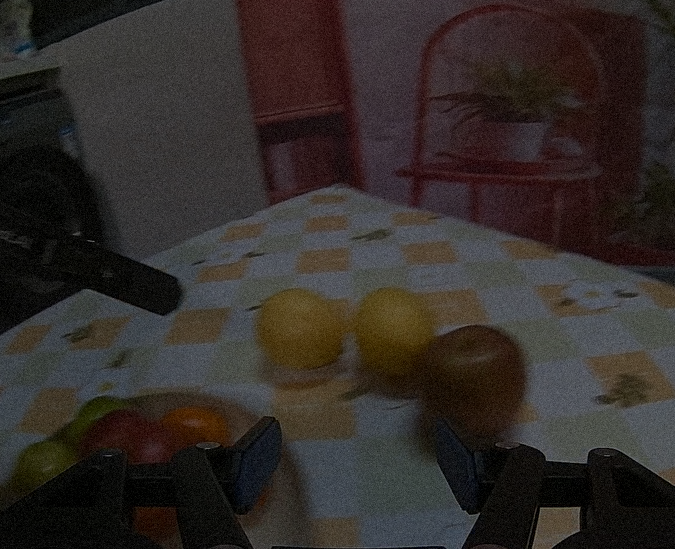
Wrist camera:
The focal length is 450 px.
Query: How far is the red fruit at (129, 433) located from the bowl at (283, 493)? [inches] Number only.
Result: 3.2
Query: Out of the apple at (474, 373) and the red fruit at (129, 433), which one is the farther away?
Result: apple
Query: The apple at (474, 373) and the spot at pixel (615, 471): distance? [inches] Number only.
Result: 5.6
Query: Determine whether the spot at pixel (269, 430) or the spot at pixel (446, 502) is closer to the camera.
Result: spot at pixel (269, 430)
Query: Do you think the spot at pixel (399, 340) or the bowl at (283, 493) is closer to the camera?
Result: bowl at (283, 493)
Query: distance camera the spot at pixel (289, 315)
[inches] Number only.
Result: 11.7
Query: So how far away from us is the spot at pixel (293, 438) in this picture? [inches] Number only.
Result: 10.1
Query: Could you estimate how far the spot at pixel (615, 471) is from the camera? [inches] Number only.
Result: 2.8
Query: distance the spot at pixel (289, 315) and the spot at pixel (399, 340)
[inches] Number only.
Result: 3.0
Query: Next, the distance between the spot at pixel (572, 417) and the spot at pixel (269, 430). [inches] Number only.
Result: 8.0
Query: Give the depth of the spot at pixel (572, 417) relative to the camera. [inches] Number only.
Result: 9.3
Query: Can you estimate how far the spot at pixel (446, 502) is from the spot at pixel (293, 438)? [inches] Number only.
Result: 3.9
